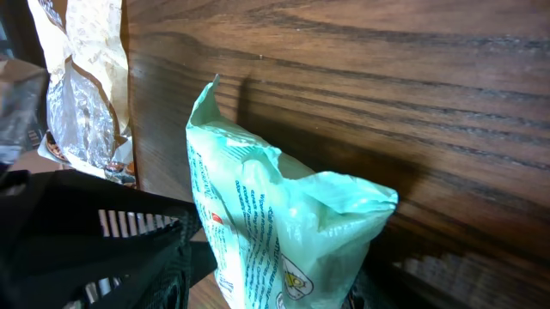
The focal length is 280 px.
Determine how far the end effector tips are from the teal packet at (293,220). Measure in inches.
approximately 1.1 in
